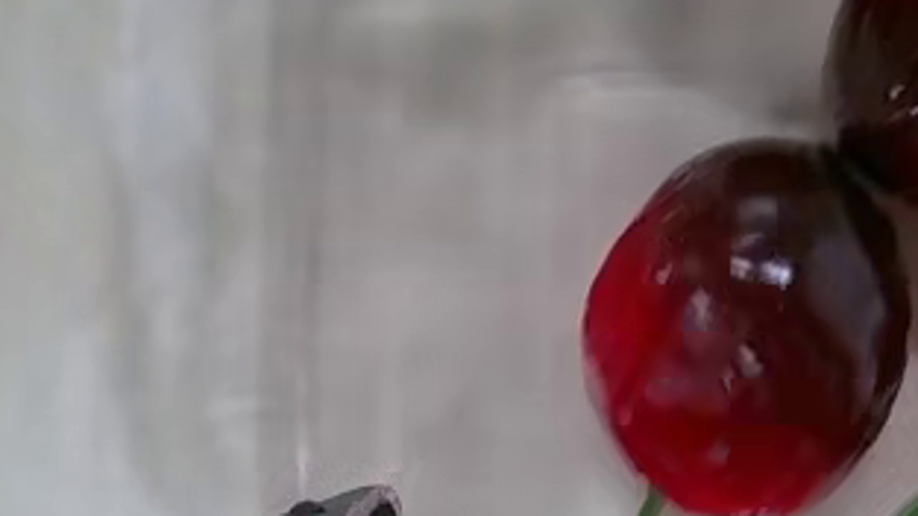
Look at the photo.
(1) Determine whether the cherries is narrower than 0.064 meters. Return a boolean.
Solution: true
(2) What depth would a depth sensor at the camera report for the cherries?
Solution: Estimated at 0.091 meters.
